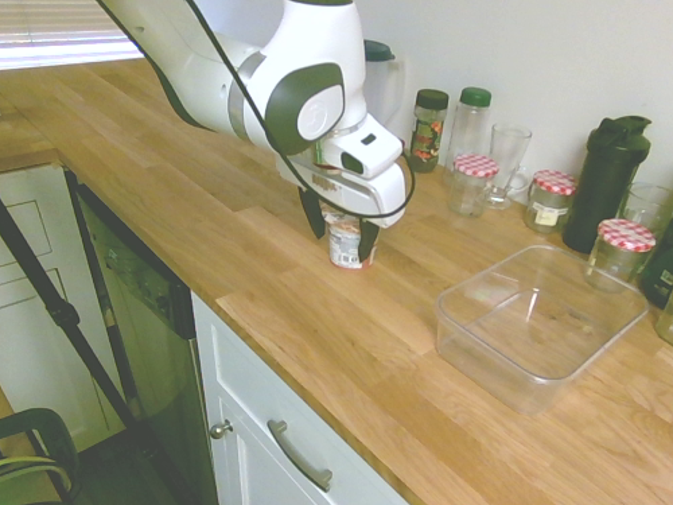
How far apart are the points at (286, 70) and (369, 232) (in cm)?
26.4
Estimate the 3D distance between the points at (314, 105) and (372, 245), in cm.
27.1
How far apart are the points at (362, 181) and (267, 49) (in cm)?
17.9
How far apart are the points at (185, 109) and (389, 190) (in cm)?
24.0
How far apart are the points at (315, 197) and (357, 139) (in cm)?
15.4
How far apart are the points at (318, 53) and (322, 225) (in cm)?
30.8
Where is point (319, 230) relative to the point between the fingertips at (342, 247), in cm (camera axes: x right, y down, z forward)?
-3.4, -2.4, 0.3
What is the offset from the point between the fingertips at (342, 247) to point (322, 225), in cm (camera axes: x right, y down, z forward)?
-3.0, -3.2, 0.2
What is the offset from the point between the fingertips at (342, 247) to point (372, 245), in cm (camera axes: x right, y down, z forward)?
4.4, 0.2, -4.1
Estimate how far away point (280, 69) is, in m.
0.490
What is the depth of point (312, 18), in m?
0.505
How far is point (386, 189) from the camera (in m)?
0.624
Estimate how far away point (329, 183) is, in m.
0.683
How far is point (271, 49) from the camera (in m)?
0.502
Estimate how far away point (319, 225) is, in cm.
78.5
